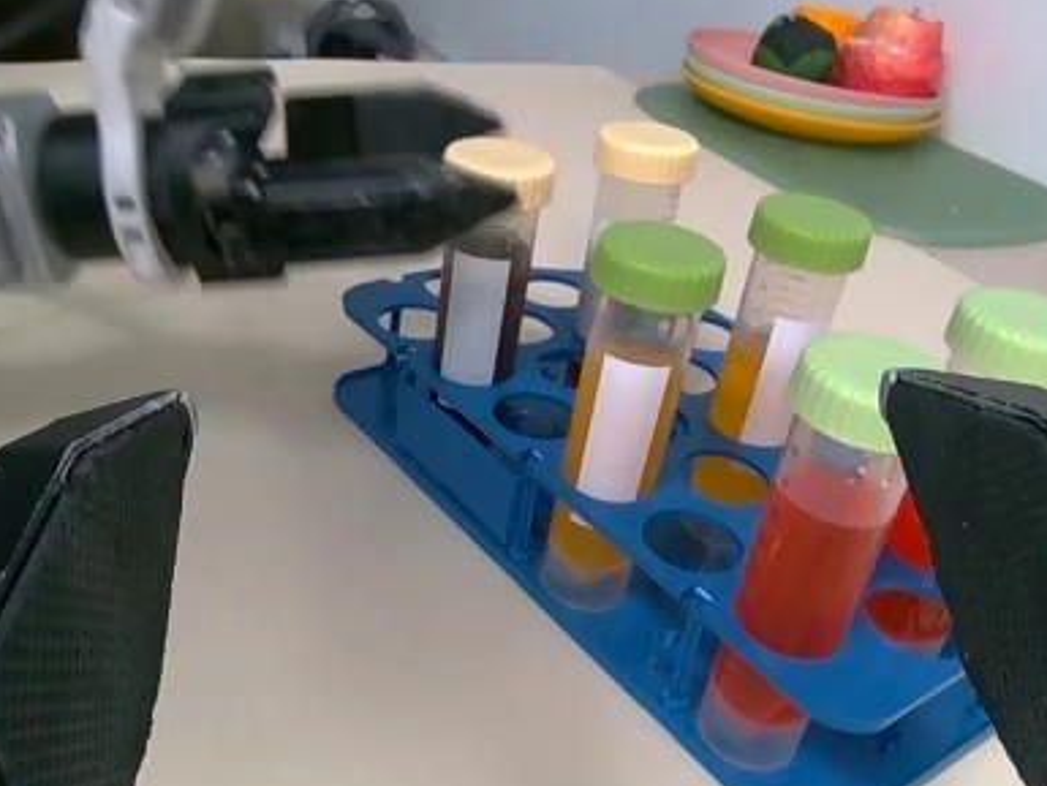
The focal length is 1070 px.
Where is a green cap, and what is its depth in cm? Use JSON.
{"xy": [654, 265], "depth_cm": 28.0}
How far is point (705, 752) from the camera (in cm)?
29.0
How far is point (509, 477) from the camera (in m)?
0.351
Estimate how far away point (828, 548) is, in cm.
25.4
